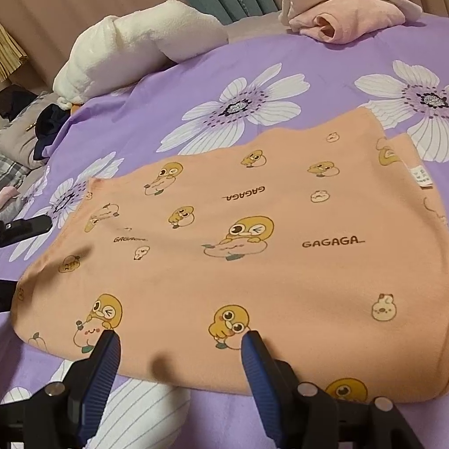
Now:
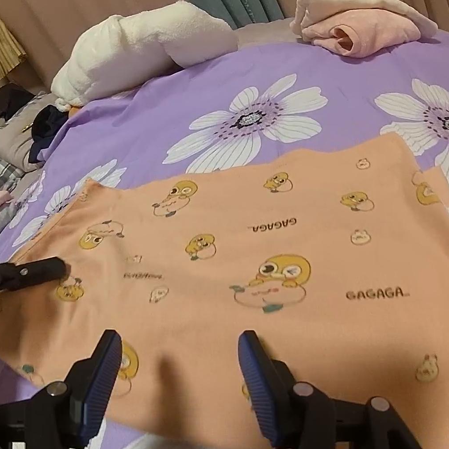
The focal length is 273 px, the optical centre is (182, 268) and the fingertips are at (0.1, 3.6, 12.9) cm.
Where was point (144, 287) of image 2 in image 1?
[130, 249]
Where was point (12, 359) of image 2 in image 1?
[19, 328]
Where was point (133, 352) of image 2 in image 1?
[118, 303]
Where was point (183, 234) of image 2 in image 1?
[167, 208]
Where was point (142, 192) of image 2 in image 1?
[136, 177]
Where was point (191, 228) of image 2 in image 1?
[175, 203]
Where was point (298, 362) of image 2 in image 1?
[254, 300]
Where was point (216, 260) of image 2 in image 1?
[193, 226]
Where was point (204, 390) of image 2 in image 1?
[177, 331]
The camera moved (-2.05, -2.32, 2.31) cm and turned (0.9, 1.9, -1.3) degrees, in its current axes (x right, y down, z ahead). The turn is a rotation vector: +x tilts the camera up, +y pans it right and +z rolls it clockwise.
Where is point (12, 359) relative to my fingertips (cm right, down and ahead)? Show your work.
In image 1: (19, 328)
Lens distortion: too large to triangulate
Estimated depth: about 18.5 cm
Right of the camera: about -14.1 cm
Down from the camera: about 7.6 cm
Offset = (right, down, depth) - fingertips = (-14.1, 7.6, 18.5) - (0.1, 3.6, 12.9) = (-14.2, 4.0, 5.6) cm
Between the fingers? no
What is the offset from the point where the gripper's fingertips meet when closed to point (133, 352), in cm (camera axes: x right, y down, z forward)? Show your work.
In image 1: (118, 303)
Lens distortion: small
Without the rotation = (118, 303) rotated by (-0.9, -1.9, 1.3) degrees = (107, 306)
Shift in y = 306 - 352 = -46 px
Pixels from centre = 306 - 268 = 38 px
Depth = (focal length * move down - pixels from centre * move ahead) / shift = (273 * (-2.32) - 38 * 2.31) / (-46) = (-633.36 - 87.78) / (-46) = -721.14 / (-46) = 15.7 cm
Right of the camera: about -2.9 cm
Down from the camera: about 5.0 cm
Offset = (right, down, depth) - fingertips = (-2.9, 5.0, 15.7) - (0.1, 3.6, 12.9) = (-3.0, 1.4, 2.8) cm
Between the fingers? no
